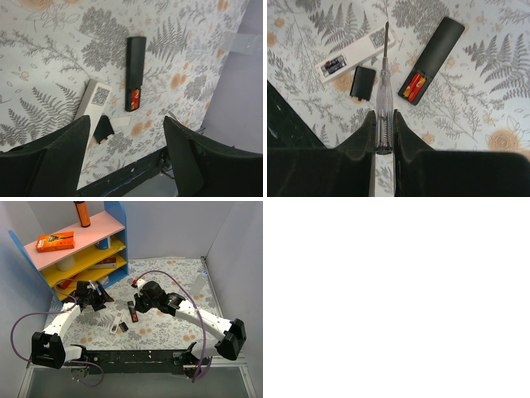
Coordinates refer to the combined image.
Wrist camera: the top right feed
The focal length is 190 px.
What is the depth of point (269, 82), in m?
0.377
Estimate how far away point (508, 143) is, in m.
0.298
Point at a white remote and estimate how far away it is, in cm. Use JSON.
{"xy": [356, 53], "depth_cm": 31.9}
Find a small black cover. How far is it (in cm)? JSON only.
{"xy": [363, 83], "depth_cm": 33.2}
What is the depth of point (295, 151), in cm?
3.5
